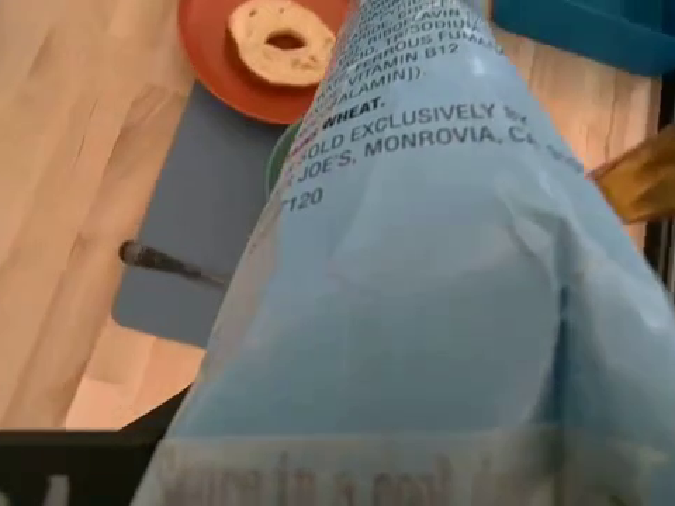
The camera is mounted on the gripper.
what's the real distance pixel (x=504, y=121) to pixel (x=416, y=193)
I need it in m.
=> 0.021
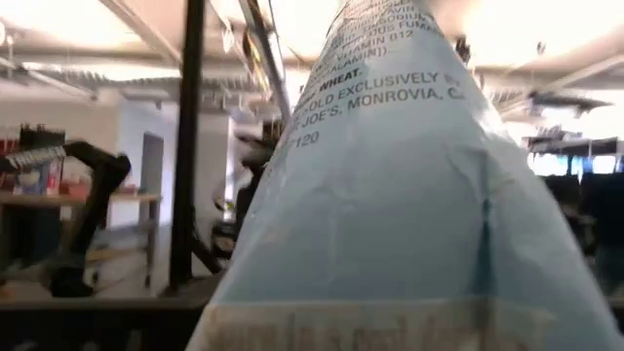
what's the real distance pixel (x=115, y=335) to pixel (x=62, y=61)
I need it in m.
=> 5.086
